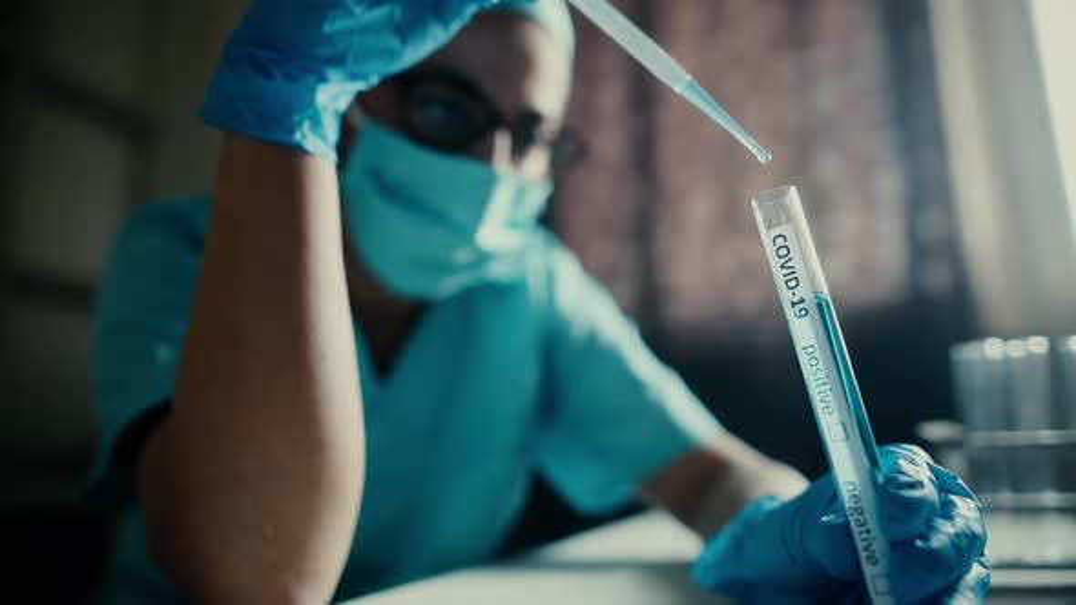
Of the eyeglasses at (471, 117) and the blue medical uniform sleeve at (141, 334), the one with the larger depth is the eyeglasses.
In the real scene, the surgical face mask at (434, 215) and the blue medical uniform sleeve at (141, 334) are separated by 7.9 inches, point to point.
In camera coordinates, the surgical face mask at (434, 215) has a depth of 23.2 inches.
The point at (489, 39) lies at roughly 23.2 inches from the camera.
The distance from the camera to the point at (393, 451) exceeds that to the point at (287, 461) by 8.7 inches.
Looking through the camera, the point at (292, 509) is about 15.8 inches away.
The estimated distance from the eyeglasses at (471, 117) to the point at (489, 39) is 2.3 inches.
